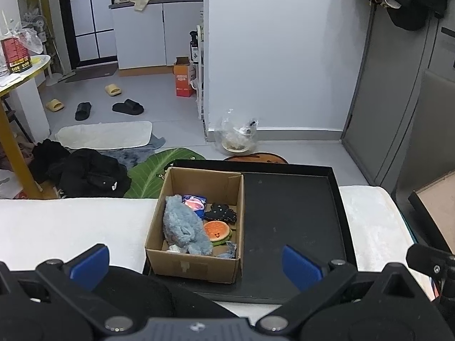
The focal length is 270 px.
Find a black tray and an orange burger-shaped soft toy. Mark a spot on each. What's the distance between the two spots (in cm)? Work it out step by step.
Black tray: at (292, 223), depth ≈ 53.0 cm
Orange burger-shaped soft toy: at (217, 230), depth ≈ 48.8 cm
Difference across the image ≈ 16.4 cm
Depth difference = 53.0 - 48.8 = 4.2 cm
Straight-line distance = √(difference across the image² + depth difference²) = √(16.4² + 4.2²) = 16.9 cm
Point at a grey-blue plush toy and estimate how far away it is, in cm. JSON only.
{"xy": [182, 226], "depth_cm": 42.8}
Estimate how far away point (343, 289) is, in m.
0.07
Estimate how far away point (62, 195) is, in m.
1.15
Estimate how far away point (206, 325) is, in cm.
5.9
